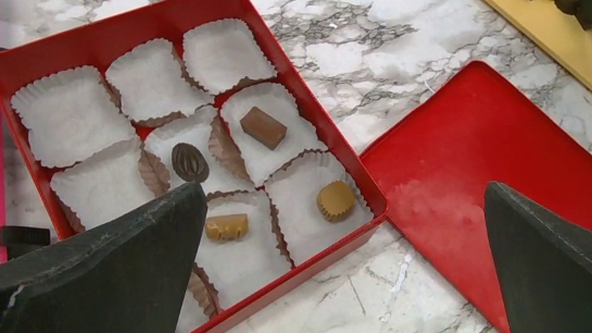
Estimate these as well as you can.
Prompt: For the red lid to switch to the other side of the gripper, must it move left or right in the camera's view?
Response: left

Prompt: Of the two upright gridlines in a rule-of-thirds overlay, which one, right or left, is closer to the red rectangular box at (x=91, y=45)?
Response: left

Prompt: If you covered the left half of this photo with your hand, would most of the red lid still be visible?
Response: yes

